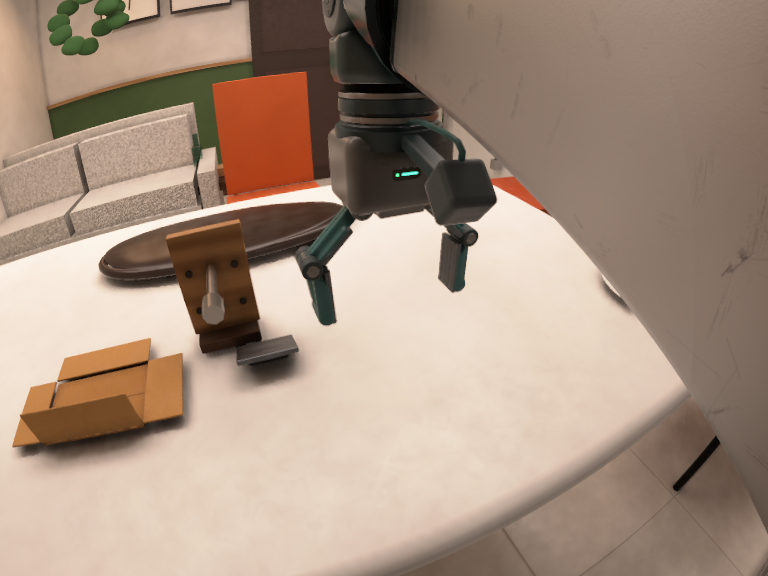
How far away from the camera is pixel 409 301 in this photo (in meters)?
0.695

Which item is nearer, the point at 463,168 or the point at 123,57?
the point at 463,168

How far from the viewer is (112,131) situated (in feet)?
6.627

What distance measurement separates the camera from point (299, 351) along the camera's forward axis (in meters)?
0.587

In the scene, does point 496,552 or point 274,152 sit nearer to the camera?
point 496,552

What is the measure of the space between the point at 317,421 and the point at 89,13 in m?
3.885

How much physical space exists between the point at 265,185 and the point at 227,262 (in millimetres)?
1613

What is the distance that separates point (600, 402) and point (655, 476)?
104.1 cm

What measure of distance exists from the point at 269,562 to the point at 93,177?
2593mm

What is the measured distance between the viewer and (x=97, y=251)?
2.975 feet

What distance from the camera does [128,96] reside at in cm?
269.6

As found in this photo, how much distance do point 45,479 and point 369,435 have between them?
45.6 cm

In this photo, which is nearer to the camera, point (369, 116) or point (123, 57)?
point (369, 116)

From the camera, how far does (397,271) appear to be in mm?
781

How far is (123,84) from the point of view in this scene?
2.603 metres

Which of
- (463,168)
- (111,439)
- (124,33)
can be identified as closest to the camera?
(463,168)

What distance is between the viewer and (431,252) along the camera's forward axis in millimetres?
847

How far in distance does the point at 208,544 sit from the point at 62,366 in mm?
426

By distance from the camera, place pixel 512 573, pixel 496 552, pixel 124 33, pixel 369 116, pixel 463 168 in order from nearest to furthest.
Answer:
1. pixel 463 168
2. pixel 369 116
3. pixel 512 573
4. pixel 496 552
5. pixel 124 33

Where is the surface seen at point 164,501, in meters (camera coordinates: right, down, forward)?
(-0.252, 0.246, 0.361)

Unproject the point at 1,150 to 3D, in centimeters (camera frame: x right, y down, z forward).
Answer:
(-261.8, -94.1, 168.7)

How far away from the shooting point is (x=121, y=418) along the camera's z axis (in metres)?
0.418

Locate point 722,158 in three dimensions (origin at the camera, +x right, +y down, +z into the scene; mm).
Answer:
(42, -16, 35)
